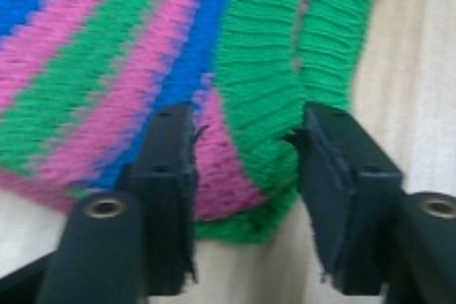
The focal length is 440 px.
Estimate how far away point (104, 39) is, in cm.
13.3
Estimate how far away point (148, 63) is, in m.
0.131
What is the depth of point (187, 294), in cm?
11.8
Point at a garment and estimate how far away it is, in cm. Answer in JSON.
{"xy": [140, 7], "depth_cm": 14.0}
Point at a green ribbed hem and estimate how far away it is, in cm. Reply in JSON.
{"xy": [266, 90], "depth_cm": 12.7}
